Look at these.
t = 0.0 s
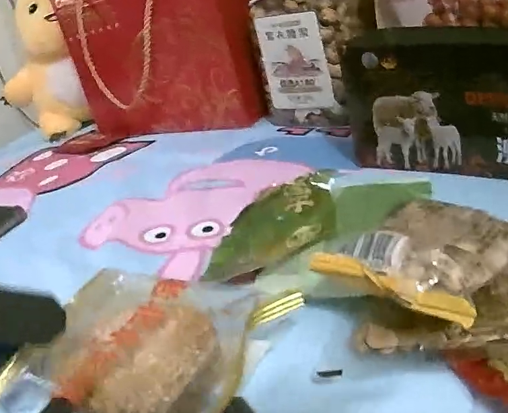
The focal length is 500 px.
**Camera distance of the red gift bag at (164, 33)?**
0.467 m.

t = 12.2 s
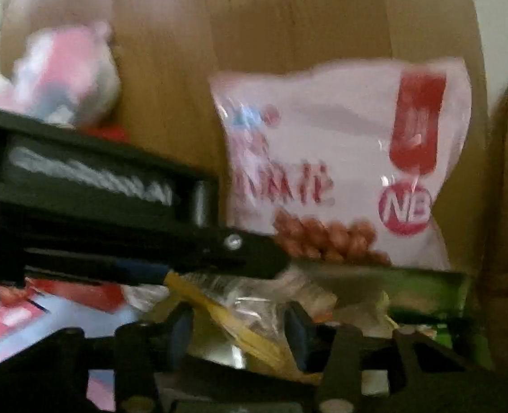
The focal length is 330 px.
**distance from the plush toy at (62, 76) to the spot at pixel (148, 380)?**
0.345 m.

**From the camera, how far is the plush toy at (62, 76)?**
0.296 m.

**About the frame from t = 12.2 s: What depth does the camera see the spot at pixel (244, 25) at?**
0.295 m.

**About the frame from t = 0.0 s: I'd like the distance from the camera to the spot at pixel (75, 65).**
0.533 m.

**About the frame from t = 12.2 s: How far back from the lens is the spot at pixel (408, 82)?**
0.240 m.

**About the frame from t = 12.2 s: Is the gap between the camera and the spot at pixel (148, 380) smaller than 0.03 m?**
No.

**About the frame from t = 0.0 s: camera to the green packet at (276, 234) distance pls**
0.234 m.

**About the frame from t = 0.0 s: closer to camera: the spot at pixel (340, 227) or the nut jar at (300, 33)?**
The spot at pixel (340, 227).

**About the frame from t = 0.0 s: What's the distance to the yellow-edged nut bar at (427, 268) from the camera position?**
0.158 m.

